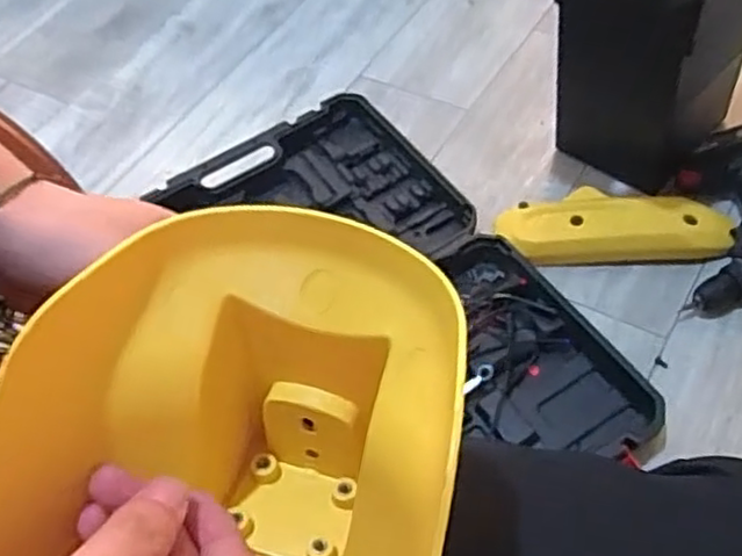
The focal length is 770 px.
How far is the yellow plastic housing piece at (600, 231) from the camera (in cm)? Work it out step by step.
Edges: (493, 225), (735, 225)
True size ≈ 30.9 cm
Apparent size = 735 - 493 = 242 px
Depth = focal length * true size / apparent size = 770 * 30.9 / 242 = 98.3 cm
